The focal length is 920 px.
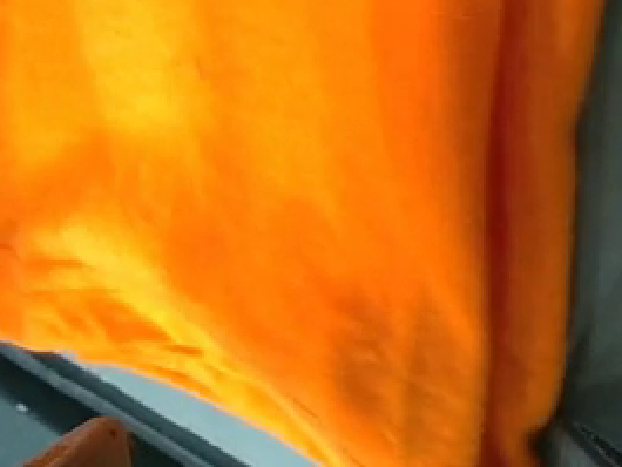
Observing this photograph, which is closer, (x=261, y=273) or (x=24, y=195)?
(x=261, y=273)

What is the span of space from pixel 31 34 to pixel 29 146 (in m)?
0.024

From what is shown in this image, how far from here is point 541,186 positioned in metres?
0.115

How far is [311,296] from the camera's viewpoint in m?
0.141

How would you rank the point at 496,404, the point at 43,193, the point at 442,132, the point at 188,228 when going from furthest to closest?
1. the point at 43,193
2. the point at 188,228
3. the point at 496,404
4. the point at 442,132

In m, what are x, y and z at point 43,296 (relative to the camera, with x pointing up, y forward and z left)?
(-0.014, 0.205, 0.059)

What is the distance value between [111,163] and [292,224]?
4.8 centimetres

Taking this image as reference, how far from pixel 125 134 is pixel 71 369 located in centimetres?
15.7

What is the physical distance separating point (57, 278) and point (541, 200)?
11.9 centimetres

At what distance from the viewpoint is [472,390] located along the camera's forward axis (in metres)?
0.125

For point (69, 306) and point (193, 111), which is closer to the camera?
point (193, 111)

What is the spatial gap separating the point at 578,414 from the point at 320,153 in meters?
0.057

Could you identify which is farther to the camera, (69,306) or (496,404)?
(69,306)

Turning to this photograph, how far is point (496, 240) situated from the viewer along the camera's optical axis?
0.121m

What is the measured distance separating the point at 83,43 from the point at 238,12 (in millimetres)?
46

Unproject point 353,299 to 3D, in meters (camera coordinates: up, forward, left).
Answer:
(-0.010, 0.134, -0.006)

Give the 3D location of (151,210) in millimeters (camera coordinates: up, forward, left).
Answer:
(4, 166, 28)

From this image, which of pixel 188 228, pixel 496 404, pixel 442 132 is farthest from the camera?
pixel 188 228

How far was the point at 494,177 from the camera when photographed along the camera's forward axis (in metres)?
0.116

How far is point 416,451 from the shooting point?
0.438ft

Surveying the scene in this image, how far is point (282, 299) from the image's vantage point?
145mm

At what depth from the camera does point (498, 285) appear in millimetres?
123

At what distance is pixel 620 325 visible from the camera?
12.8 centimetres
